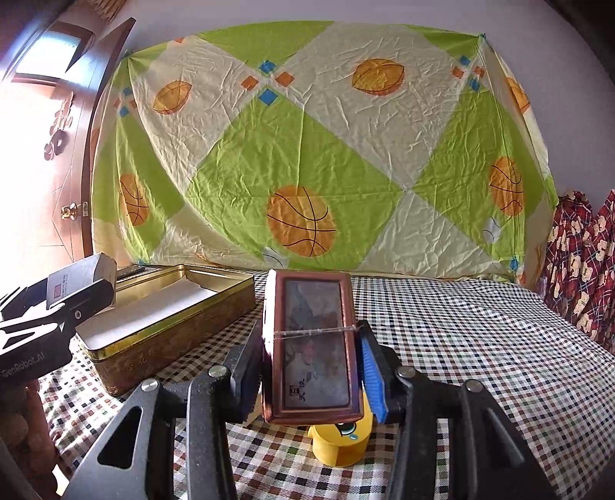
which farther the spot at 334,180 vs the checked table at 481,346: spot at 334,180
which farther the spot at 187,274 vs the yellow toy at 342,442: spot at 187,274
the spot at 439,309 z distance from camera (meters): 0.368
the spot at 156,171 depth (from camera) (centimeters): 52.8
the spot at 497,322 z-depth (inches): 11.7
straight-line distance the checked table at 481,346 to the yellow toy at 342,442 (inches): 9.7
